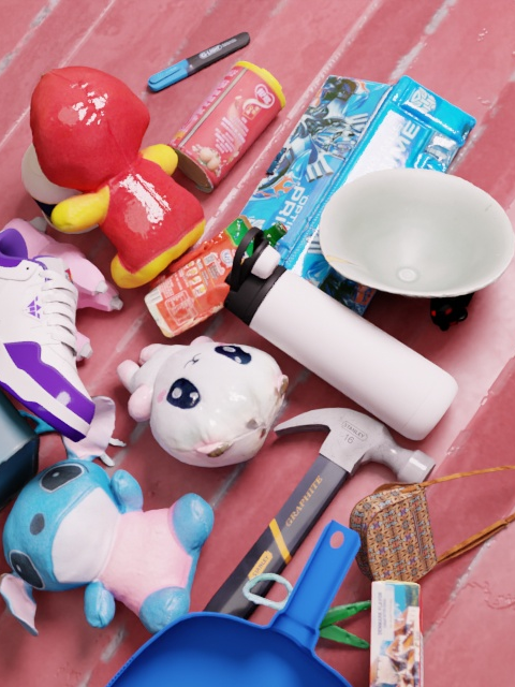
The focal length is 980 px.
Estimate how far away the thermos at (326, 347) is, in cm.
88.2
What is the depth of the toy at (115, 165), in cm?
94.7
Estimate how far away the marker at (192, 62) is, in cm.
107.7
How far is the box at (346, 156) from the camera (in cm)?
97.5
